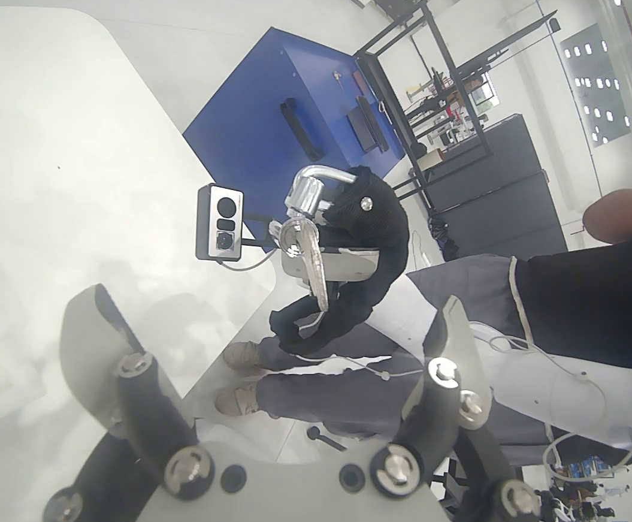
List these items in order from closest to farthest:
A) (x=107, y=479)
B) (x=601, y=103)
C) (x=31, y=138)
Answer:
1. (x=107, y=479)
2. (x=31, y=138)
3. (x=601, y=103)

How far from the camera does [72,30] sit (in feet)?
1.39

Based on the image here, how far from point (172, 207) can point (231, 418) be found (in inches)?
35.11

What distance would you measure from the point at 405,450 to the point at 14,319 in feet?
1.30

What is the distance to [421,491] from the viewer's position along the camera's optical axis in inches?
2.21

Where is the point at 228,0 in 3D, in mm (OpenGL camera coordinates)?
(-632, 1890, -2074)

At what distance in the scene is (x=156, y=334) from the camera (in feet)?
1.23

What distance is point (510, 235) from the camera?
4001 millimetres

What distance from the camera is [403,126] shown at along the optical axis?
172.8 centimetres

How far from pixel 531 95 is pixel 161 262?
6.18 m

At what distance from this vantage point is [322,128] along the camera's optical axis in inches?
25.32

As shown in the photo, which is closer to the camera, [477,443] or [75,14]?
[477,443]

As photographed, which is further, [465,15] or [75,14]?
[465,15]

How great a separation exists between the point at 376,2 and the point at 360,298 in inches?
282.38

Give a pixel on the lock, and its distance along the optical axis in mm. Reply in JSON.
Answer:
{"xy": [305, 196], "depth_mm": 146}

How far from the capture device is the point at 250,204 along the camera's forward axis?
775 mm

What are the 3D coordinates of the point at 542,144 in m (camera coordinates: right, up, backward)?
(3.667, 1.894, -4.754)

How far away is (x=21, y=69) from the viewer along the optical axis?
34.9 cm
